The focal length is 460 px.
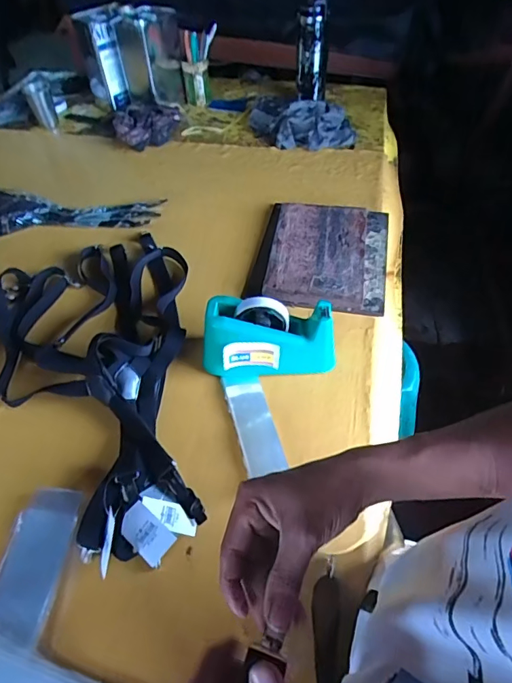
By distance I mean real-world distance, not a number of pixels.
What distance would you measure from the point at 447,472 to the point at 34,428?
1.797ft

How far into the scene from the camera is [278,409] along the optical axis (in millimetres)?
675

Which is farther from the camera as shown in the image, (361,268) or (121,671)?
(361,268)

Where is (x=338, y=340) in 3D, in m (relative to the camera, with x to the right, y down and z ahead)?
(0.134, -0.002, 0.743)

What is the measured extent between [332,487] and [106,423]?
0.408 m

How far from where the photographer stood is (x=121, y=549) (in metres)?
0.532

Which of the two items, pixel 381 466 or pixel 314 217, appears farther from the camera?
pixel 314 217

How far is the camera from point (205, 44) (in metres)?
1.234

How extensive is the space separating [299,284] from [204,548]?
45.4 centimetres

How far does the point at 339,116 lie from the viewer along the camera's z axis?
1113 millimetres

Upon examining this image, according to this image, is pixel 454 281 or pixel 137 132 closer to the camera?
pixel 137 132

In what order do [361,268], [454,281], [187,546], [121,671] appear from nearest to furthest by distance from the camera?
[121,671] → [187,546] → [361,268] → [454,281]

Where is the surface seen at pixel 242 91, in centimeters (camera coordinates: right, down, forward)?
(-4.2, -74.8, 136.5)

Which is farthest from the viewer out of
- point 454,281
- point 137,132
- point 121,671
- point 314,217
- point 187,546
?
point 454,281

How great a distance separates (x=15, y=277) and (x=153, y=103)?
70.8 centimetres

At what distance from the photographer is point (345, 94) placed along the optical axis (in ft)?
4.378

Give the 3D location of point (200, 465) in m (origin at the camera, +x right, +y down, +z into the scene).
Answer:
(-0.076, 0.170, 0.627)

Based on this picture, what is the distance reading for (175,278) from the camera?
86.6 cm

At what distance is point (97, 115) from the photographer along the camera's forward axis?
130.6 centimetres

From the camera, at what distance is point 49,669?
1.574 ft

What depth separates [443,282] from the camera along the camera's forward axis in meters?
1.764

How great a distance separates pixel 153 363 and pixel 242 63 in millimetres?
1732

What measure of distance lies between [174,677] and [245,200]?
875 millimetres
